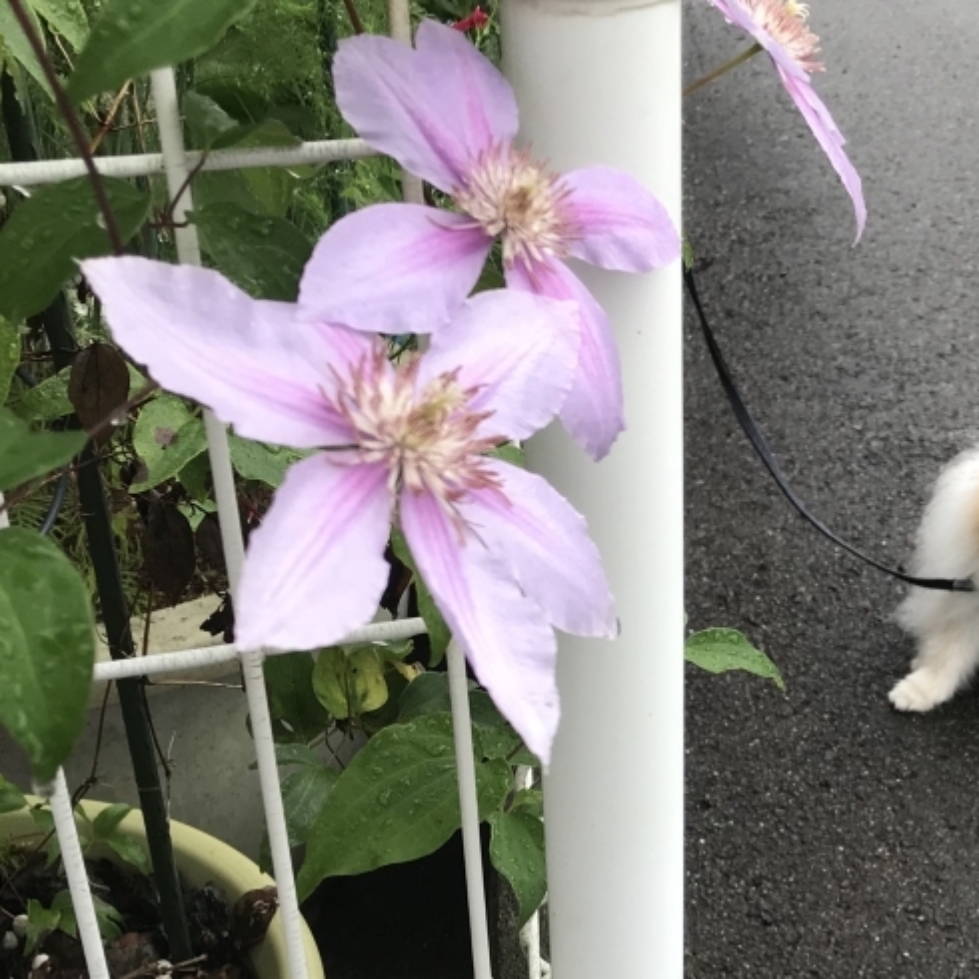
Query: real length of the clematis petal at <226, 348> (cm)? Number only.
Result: 7.5
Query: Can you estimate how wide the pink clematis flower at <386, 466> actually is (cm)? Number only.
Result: 15.5
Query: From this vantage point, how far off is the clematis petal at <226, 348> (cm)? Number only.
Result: 49.8
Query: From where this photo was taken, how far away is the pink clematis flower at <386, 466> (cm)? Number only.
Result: 50.5
